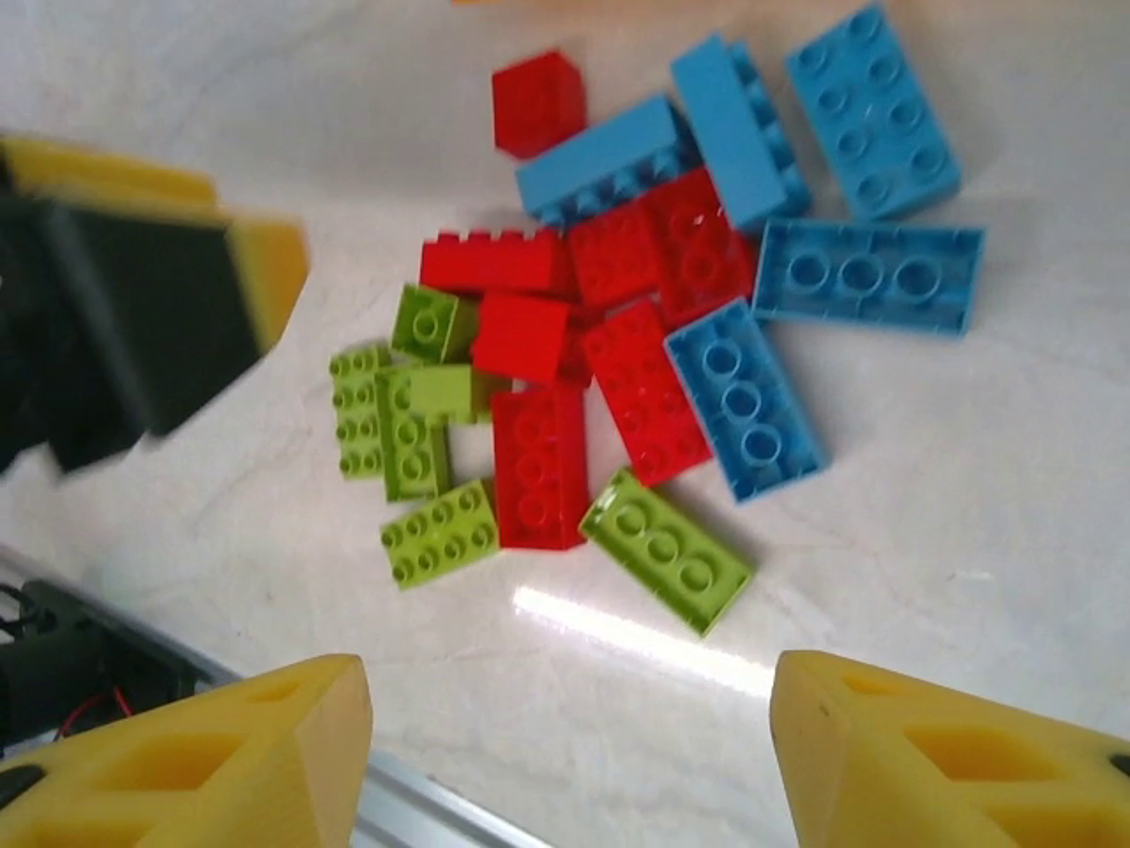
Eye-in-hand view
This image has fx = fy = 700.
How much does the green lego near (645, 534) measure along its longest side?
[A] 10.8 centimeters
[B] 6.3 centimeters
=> B
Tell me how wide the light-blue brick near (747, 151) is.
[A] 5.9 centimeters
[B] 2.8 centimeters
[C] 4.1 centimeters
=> B
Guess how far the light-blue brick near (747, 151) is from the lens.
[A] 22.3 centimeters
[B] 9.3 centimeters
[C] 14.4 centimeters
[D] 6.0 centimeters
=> A
